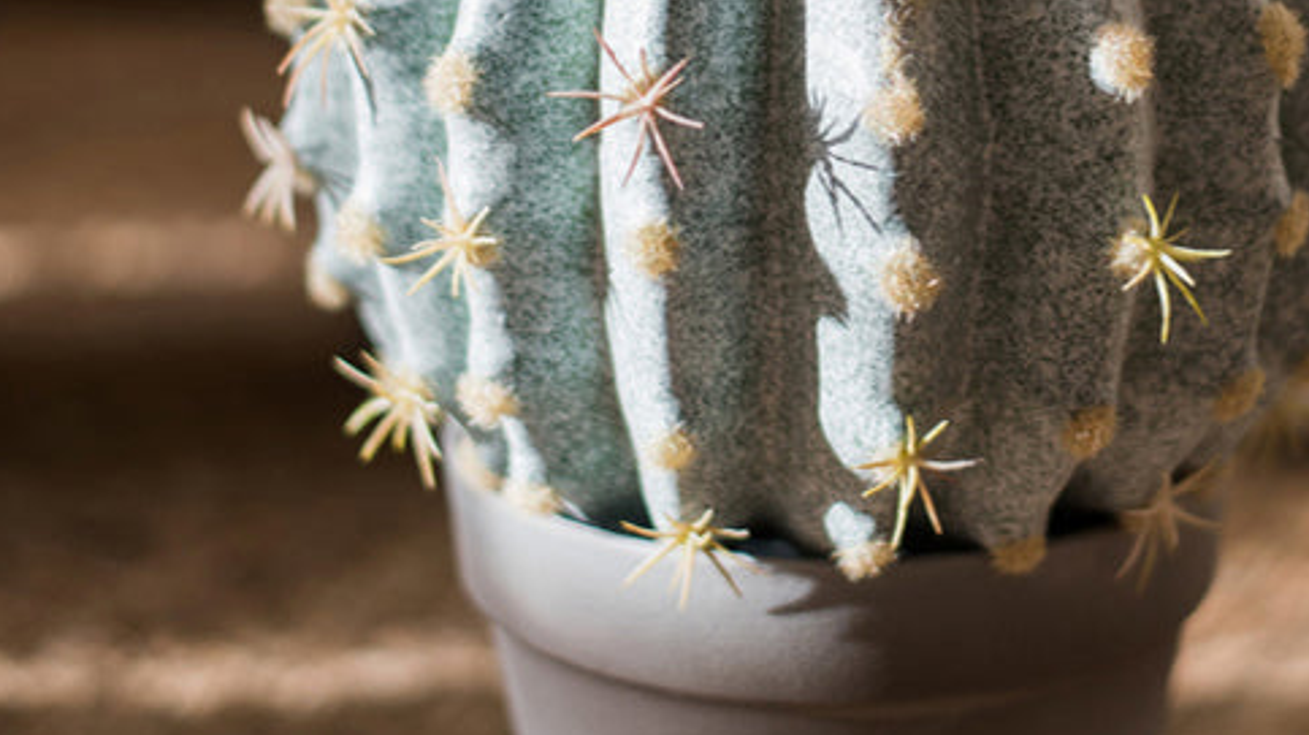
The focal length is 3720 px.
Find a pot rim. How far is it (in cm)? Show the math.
Position in the image: (814, 614)
Edges: (467, 592), (1177, 630)
Size in pixels = √((1177 - 467)² + (630 - 592)²) = 711 px
Actual size ≈ 10.8 cm
Depth = focal length × actual size / size in pixels = 3720 × 10.8 / 711 = 56.5 cm
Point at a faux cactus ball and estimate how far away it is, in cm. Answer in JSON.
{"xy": [841, 63], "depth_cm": 52.6}
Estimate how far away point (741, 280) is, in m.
0.537
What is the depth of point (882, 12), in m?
0.522
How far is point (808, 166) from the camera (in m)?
0.532
